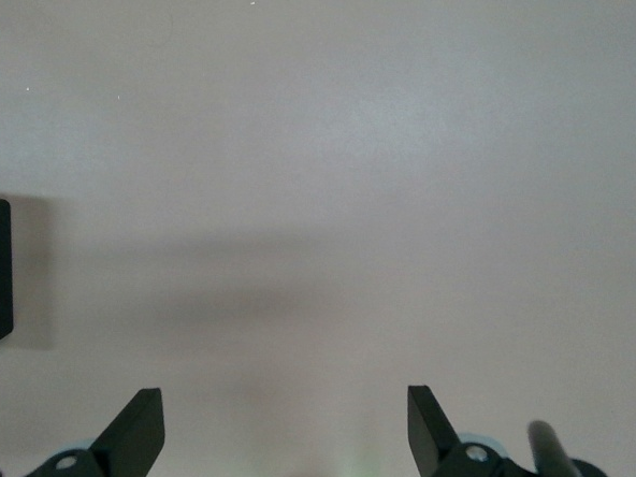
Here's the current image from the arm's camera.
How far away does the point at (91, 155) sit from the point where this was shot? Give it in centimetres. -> ~62.7 centimetres
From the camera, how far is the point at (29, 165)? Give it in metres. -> ~0.631 metres
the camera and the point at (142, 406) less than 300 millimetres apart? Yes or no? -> yes
